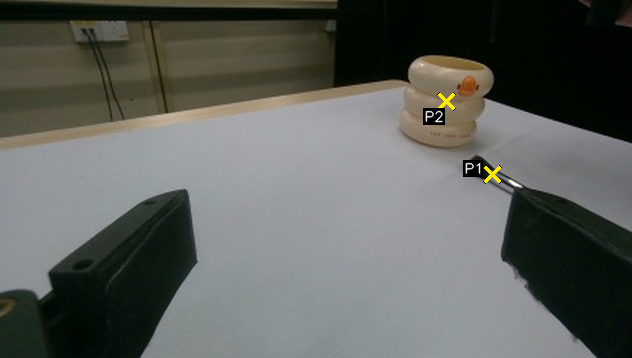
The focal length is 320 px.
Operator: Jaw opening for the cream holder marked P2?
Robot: I'd put it at 9.7 centimetres.
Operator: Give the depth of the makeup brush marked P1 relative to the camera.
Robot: 35.0 centimetres, roughly.
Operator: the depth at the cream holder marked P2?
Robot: I'd estimate 38.6 centimetres.
